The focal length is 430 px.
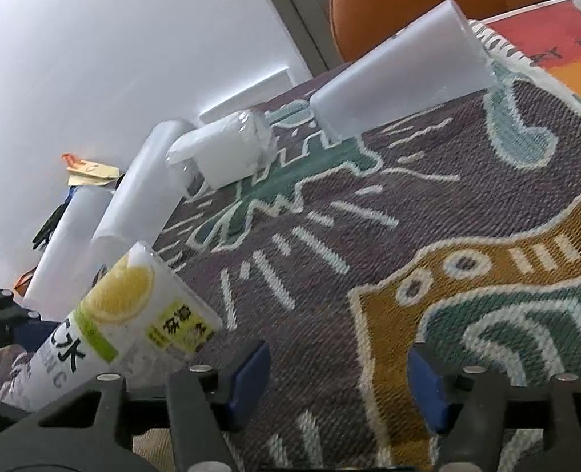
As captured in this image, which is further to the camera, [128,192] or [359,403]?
[128,192]

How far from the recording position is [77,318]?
17.8 centimetres

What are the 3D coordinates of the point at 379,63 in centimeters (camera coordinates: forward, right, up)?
(32.0, 6.9, 14.0)

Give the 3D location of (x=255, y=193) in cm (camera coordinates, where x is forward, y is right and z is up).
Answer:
(36.8, -3.1, 3.7)

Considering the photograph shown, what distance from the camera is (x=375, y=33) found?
714mm

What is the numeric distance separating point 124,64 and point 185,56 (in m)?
0.30

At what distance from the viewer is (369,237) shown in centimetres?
25.5

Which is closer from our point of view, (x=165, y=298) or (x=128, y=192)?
(x=165, y=298)

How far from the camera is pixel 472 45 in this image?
0.26 m

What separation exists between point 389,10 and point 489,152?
595 mm

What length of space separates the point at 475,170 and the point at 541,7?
1.367 feet

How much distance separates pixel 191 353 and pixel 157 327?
0.02 m

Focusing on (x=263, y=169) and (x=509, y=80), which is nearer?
(x=509, y=80)

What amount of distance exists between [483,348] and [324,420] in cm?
7.4

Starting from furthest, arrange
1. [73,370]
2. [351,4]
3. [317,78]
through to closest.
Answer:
[351,4] → [317,78] → [73,370]

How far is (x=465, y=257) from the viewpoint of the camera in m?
0.19

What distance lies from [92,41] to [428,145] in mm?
1878

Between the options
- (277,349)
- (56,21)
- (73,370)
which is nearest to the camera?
(73,370)

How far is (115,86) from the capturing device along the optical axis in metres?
1.77

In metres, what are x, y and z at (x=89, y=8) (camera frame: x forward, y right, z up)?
(1.553, -0.920, 1.007)

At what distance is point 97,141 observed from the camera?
1935mm

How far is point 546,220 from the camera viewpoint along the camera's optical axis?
0.611 feet

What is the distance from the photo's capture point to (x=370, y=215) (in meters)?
0.27
